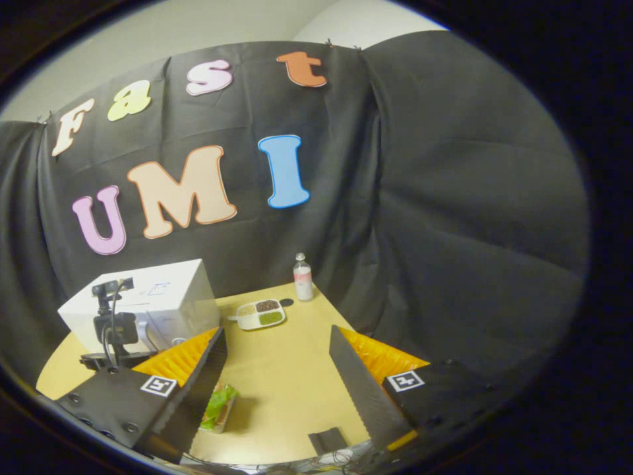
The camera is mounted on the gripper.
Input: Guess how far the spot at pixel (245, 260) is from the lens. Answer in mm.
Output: 749 mm
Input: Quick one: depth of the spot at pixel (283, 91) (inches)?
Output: 23.9 in
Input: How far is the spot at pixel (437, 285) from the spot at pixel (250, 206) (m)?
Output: 0.756 m
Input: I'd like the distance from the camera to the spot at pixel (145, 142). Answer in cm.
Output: 48.7 cm
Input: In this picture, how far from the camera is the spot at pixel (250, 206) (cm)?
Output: 69.7 cm
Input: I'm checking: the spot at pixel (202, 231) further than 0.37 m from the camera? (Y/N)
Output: Y
